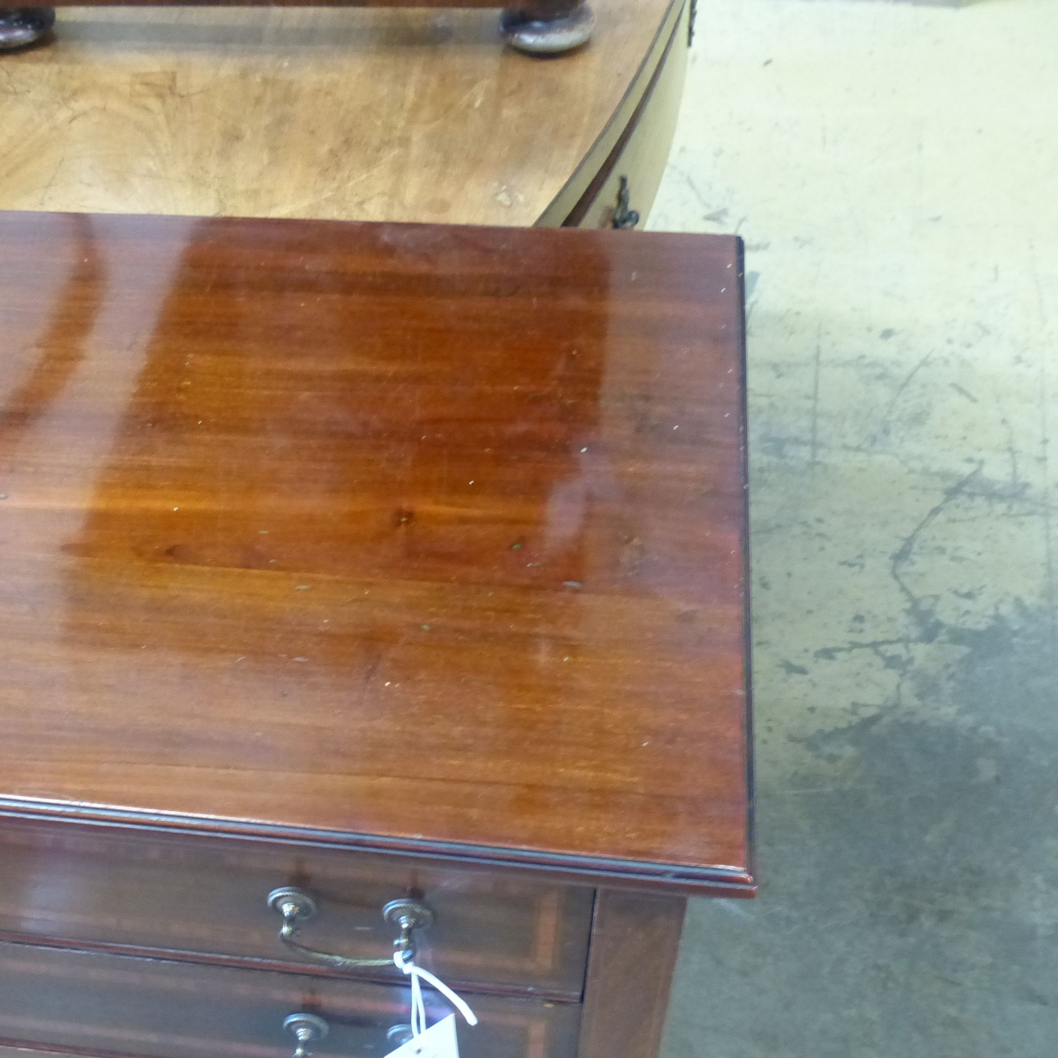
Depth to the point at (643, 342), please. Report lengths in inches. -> 45.8
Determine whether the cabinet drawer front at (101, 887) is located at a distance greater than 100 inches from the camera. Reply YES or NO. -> NO
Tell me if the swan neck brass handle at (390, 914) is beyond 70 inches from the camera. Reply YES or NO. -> NO
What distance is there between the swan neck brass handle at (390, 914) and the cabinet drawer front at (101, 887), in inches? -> 5.5
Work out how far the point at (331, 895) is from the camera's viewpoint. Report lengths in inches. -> 41.7
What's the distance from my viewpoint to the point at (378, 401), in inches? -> 45.5
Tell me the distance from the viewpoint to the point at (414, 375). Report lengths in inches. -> 45.9
